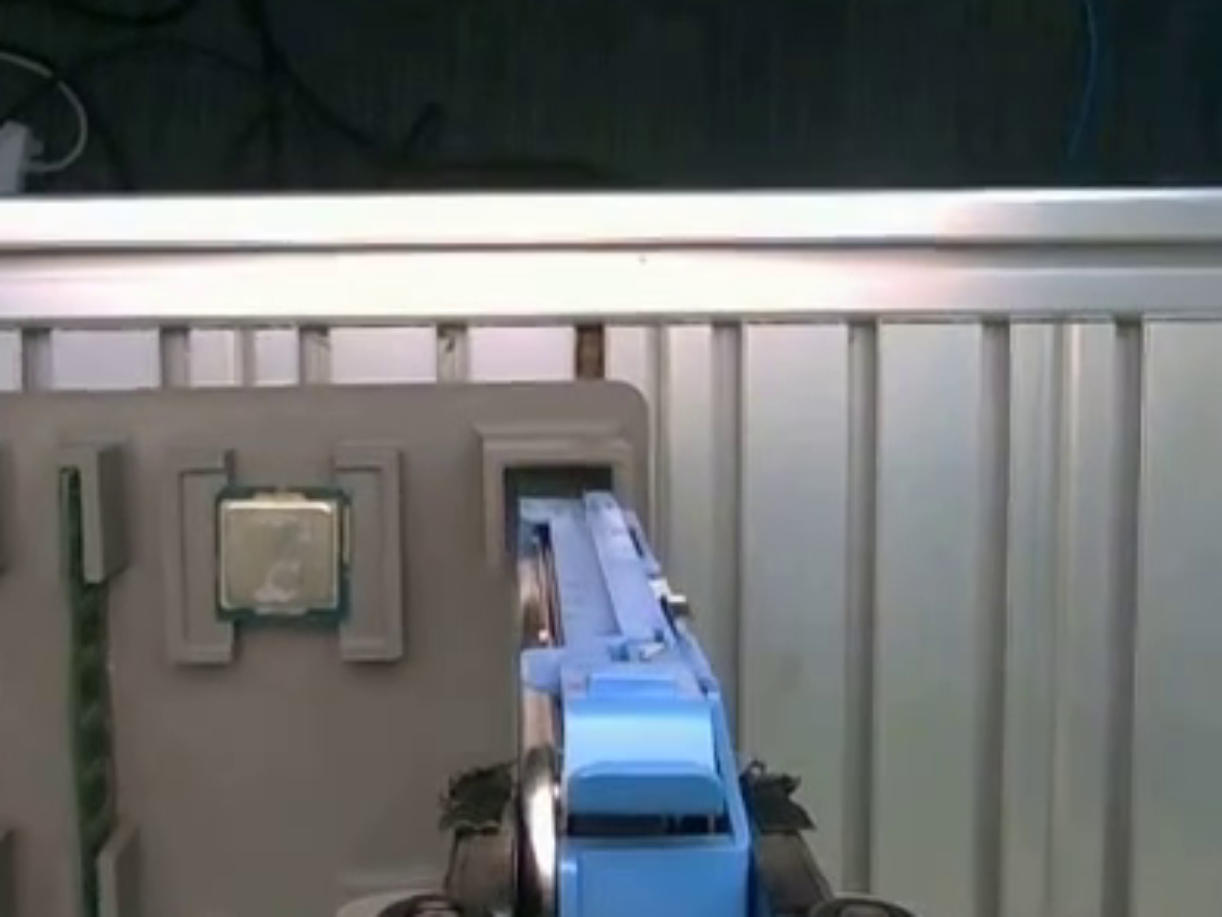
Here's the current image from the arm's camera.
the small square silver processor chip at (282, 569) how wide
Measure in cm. 3.4 cm.
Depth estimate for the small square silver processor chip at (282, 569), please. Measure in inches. 13.3 in.
